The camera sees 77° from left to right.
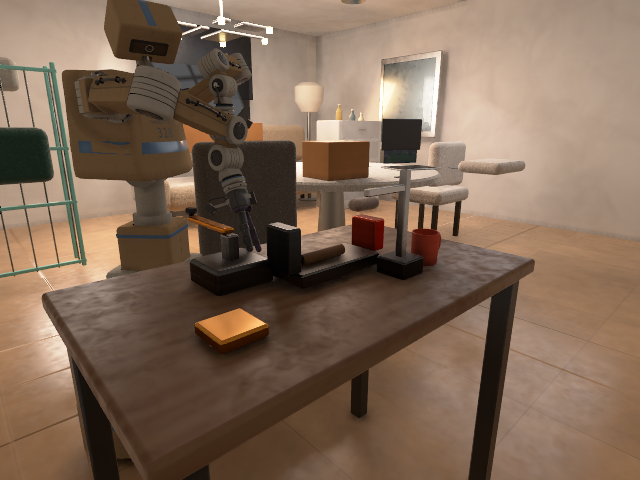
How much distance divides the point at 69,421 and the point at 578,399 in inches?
82.04

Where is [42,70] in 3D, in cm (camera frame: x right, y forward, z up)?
(-191.5, 275.8, 117.0)

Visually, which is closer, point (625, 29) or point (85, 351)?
point (85, 351)

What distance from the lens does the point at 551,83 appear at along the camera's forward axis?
4.432 meters

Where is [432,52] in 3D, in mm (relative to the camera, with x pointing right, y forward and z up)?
(1487, 5281, 2478)

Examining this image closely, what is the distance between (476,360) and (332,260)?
4.652ft

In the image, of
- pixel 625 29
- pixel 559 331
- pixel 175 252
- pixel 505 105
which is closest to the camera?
pixel 175 252

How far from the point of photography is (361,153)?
2732mm

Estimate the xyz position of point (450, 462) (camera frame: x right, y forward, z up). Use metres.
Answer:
(0.449, 1.376, -0.766)

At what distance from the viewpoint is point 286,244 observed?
805mm

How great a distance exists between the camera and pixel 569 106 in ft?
14.257

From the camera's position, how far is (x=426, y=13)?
5362 mm

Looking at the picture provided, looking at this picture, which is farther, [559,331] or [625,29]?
[625,29]

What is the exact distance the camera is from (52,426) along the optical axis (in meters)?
1.536

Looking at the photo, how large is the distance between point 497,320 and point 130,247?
1152 millimetres

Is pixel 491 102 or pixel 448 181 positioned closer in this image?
pixel 448 181

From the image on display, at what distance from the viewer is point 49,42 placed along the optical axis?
4.464 m

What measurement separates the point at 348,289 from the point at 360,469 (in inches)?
33.18

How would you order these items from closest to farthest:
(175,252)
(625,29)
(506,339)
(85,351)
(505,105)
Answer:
1. (85,351)
2. (506,339)
3. (175,252)
4. (625,29)
5. (505,105)

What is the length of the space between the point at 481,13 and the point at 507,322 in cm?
502.2

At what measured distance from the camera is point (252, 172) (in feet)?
6.197

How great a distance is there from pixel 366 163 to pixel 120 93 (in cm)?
208.6

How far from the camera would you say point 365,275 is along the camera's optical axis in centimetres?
92.1
